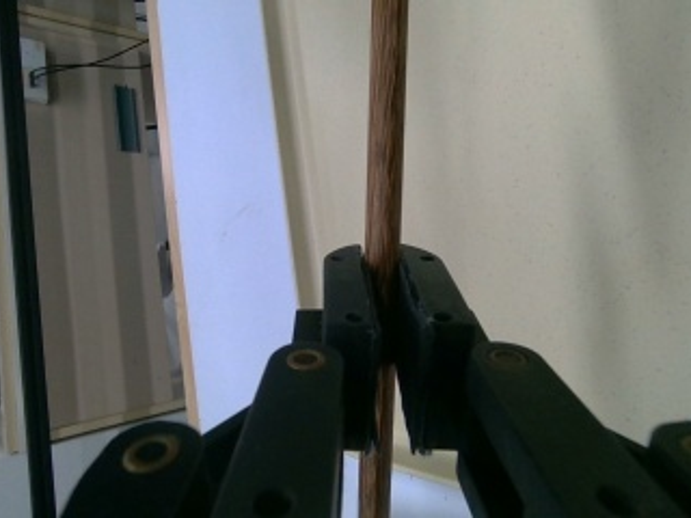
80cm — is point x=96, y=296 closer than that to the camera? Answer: no
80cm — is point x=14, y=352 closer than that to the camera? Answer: no
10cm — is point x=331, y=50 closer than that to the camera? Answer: no
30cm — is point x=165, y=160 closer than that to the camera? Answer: no
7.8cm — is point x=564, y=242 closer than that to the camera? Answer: no
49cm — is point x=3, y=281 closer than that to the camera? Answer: no
